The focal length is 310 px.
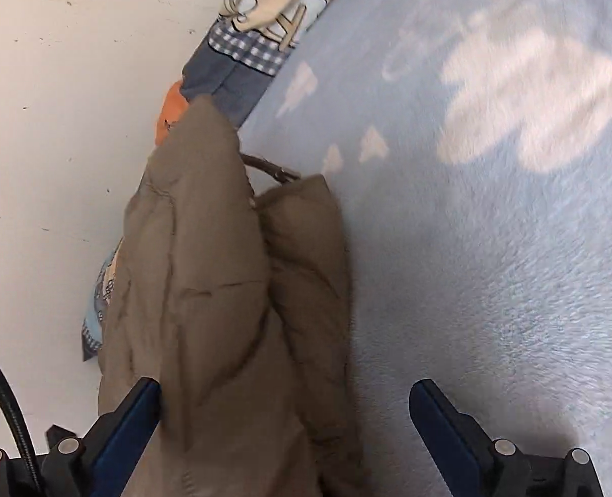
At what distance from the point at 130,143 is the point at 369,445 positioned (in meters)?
1.19

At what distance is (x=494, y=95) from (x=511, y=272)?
95 millimetres

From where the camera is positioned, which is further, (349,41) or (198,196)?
(349,41)

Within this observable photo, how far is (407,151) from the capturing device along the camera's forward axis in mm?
169

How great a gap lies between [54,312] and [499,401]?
147.1cm

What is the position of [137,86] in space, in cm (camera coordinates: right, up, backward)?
(-54.0, 56.6, -82.1)

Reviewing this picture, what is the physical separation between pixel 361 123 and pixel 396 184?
79mm

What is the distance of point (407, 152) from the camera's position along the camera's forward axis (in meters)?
0.17

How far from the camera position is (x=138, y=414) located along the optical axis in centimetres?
8.0

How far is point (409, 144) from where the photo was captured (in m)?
0.17

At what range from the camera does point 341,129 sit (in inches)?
9.62

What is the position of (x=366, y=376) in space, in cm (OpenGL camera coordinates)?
(3.1, -6.3, -14.4)

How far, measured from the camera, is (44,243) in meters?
1.12

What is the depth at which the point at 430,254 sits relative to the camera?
0.14 m

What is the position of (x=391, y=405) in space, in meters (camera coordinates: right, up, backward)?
(0.040, -0.070, -0.124)

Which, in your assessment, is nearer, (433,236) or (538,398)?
(538,398)

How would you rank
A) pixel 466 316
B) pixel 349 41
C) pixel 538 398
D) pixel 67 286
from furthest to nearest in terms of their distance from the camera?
pixel 67 286 → pixel 349 41 → pixel 466 316 → pixel 538 398

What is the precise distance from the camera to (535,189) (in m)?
0.10

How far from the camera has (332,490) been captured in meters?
0.11

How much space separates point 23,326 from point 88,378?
380 millimetres

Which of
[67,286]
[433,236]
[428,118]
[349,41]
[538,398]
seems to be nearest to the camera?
[538,398]

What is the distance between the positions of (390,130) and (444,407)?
16.7cm

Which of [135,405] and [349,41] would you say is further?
[349,41]
